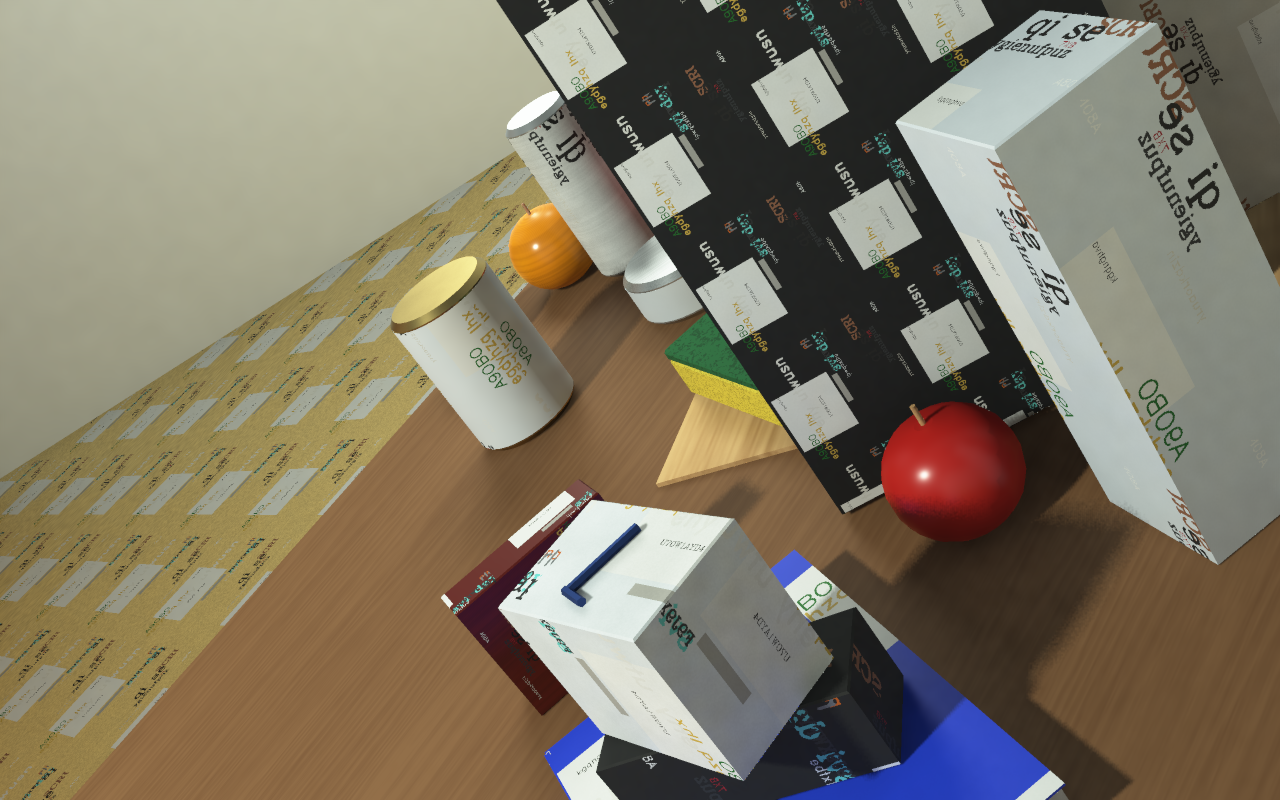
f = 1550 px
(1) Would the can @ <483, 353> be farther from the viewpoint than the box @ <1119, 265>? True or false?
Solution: true
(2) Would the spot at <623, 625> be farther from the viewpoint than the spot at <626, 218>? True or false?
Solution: false
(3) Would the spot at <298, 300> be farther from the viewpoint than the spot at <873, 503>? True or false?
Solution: true
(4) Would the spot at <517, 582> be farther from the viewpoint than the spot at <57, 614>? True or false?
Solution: false
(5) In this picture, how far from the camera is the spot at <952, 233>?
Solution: ~66.4 centimeters
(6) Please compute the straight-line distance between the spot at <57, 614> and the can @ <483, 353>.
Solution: ~276.6 centimeters
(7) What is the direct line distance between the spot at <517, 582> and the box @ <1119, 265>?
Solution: ~32.6 centimeters
